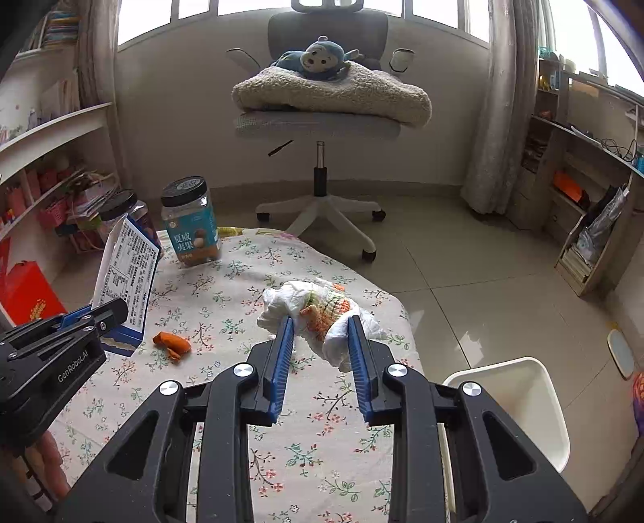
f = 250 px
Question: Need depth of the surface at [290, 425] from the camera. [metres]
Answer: about 0.241 metres

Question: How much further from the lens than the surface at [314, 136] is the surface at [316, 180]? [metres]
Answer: about 0.324 metres

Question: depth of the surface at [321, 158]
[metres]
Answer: about 0.858 metres

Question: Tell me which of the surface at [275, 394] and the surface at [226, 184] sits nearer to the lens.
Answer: the surface at [275, 394]

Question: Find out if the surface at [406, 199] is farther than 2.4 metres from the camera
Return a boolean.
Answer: false

